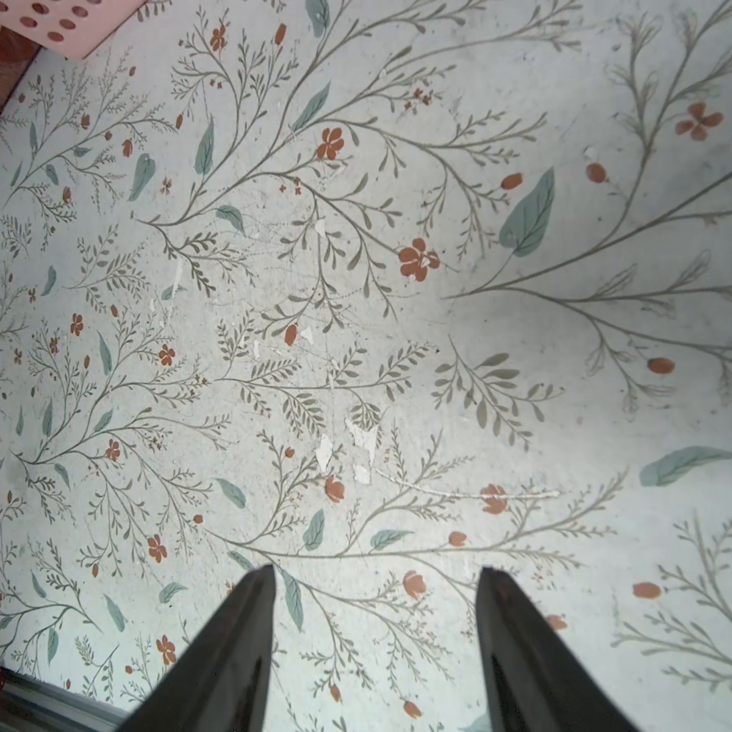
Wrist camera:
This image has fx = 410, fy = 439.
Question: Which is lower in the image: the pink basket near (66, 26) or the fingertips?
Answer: the fingertips

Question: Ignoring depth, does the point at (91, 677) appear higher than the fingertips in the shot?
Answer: no

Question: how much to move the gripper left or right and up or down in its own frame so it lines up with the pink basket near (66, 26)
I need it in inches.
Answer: 8.4 in to the left, 5.9 in up

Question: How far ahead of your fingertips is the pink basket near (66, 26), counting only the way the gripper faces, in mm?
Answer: 270 mm

